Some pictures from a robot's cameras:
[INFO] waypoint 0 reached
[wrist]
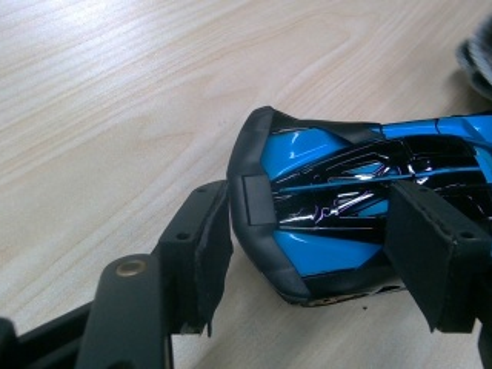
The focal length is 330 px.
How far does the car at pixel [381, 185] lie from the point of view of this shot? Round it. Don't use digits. Ten centimetres
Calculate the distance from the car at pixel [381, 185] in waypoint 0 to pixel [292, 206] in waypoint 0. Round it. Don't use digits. Three centimetres
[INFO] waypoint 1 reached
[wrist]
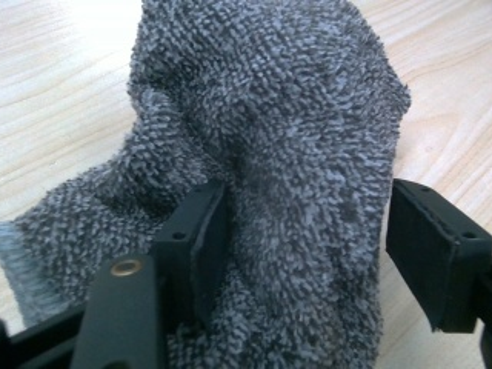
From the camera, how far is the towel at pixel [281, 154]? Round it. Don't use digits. Eight centimetres
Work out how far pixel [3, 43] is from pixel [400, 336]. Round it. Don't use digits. Twenty-two centimetres
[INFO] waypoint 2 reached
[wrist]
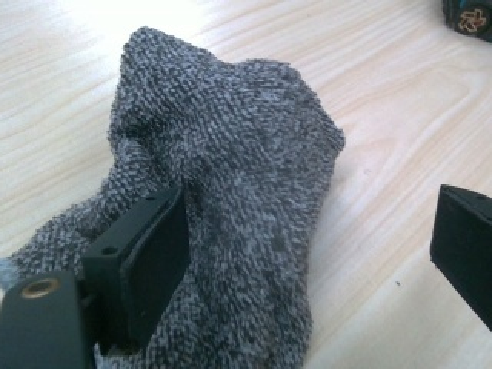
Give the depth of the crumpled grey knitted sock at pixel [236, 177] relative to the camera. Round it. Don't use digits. Ten centimetres
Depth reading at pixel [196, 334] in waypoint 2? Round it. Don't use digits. Nine centimetres
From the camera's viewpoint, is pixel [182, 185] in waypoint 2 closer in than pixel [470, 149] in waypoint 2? Yes
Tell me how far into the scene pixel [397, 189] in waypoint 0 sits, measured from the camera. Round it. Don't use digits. Eight centimetres
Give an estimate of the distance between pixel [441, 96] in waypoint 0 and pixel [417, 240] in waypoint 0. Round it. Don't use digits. Fourteen centimetres
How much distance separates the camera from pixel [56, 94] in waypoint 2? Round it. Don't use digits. Nineteen centimetres
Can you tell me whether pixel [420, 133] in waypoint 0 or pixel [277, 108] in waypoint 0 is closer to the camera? Pixel [420, 133] in waypoint 0
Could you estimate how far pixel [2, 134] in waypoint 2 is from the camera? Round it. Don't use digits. Eighteen centimetres
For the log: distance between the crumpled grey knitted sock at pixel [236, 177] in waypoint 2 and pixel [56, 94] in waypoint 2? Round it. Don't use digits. Fifteen centimetres
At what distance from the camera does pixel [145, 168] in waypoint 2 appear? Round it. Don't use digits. Eleven centimetres
